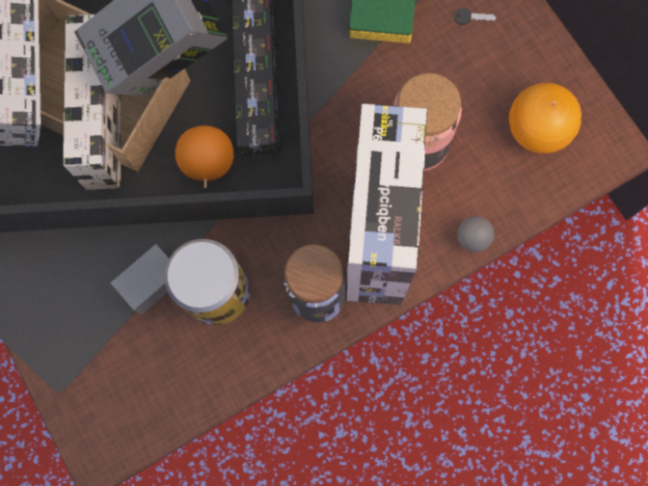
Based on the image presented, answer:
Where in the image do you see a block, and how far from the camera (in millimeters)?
[144,281], 904 millimeters

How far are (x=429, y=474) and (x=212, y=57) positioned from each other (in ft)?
2.950

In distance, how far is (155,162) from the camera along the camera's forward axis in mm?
968

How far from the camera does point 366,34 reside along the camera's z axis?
984 mm

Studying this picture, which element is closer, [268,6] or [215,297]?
[215,297]

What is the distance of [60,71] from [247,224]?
0.292m

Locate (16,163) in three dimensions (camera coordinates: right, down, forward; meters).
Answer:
(-0.357, -0.092, 0.971)

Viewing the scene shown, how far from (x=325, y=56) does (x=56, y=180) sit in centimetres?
34.6

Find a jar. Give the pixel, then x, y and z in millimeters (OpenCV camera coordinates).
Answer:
(315, 283), at (-8, 38, 794)

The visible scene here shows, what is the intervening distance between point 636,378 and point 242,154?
968 mm

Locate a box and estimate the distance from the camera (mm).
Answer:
[148,41], 844 mm

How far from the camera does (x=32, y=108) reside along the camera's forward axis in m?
0.837

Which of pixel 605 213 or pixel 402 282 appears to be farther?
pixel 605 213

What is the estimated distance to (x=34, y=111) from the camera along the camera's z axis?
32.98 inches

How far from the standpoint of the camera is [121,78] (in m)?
0.861

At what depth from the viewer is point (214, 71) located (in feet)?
3.252

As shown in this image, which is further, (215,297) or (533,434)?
(533,434)

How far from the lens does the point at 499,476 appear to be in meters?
1.528

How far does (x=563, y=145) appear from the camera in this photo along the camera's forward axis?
0.920 m

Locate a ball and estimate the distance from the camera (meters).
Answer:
(475, 233), 0.904 meters

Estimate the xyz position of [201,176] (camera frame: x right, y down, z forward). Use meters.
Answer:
(-0.135, -0.073, 0.922)
